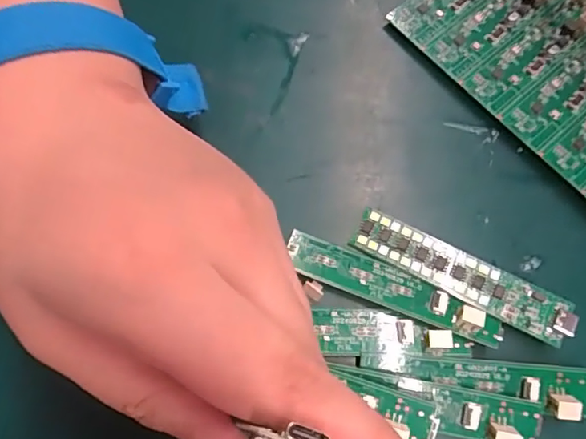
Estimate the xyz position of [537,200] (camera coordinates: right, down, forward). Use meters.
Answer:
(0.099, -0.008, 0.212)

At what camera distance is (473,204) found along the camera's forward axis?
0.697 ft

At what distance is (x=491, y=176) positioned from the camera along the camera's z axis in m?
0.216

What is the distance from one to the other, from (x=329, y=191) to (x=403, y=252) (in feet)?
0.126

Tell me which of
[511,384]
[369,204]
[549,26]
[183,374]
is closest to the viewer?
[183,374]

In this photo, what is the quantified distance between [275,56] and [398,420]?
15.5cm

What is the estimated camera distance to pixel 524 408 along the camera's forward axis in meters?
0.183

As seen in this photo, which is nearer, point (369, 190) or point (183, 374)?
point (183, 374)

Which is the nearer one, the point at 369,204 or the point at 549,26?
the point at 369,204

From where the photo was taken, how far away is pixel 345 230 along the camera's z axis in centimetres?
20.6

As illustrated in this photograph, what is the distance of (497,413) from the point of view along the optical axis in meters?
0.183

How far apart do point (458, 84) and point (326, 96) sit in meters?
0.056

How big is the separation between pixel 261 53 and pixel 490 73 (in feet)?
0.322

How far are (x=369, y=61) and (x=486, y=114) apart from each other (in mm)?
55

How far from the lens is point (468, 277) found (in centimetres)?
19.6

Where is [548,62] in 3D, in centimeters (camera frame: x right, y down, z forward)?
(10.9, -6.7, 22.4)

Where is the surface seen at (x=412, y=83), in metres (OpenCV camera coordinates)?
(0.052, -0.059, 0.228)

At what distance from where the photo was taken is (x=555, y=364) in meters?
0.187

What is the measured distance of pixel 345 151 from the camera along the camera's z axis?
0.216 metres

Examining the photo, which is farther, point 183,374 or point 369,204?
point 369,204

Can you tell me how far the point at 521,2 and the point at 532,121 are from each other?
0.193 feet

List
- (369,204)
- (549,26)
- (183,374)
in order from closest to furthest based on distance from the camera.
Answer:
(183,374) → (369,204) → (549,26)

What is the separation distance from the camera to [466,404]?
183 millimetres
